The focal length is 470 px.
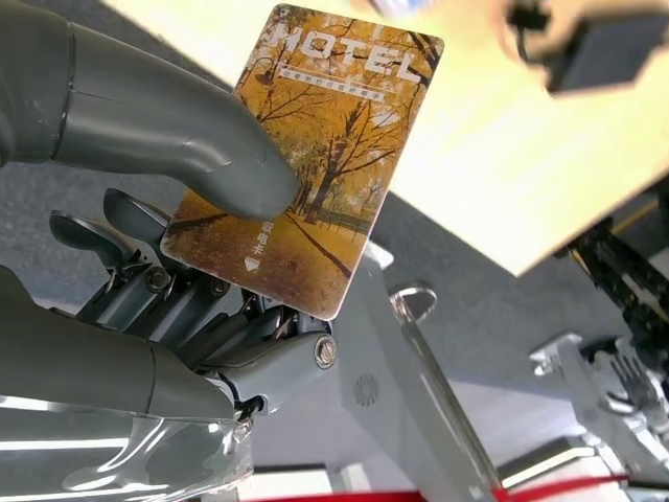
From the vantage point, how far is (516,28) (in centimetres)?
30.7

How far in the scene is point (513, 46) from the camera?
32.5 centimetres

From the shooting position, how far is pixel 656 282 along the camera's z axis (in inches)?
89.80

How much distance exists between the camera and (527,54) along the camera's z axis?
32.6cm

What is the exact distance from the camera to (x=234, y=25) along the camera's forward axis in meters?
0.259

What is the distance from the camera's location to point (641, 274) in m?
2.303
